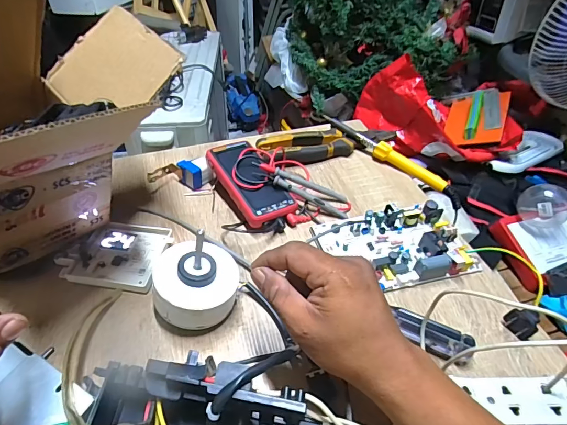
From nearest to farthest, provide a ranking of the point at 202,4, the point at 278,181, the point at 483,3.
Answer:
the point at 278,181, the point at 483,3, the point at 202,4

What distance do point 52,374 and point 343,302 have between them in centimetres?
24.9

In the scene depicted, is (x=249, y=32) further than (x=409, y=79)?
Yes

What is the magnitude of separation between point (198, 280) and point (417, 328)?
22.3 centimetres

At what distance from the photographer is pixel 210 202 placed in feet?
1.760

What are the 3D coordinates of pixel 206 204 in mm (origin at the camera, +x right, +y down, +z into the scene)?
(-114, -12, 534)

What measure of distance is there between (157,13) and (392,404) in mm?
1920

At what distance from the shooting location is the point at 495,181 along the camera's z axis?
100.9 centimetres

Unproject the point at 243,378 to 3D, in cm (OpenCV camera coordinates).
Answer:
(-2.9, 11.7, 26.2)

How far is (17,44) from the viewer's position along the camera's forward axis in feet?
1.236

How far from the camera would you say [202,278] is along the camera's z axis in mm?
374

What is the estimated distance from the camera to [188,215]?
1.707 feet

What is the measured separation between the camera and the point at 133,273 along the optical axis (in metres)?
0.431

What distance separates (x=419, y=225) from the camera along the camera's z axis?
0.509 m

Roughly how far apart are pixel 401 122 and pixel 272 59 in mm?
694

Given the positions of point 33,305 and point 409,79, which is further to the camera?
point 409,79

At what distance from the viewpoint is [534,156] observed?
1008 mm

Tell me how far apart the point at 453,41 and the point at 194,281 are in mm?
1060

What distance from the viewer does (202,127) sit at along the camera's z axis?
1087mm

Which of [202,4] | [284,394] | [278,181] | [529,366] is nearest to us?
[284,394]

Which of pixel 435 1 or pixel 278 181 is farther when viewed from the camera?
pixel 435 1

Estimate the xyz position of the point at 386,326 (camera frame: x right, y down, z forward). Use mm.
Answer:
(75, 85, 285)

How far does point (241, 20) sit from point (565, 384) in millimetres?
1885
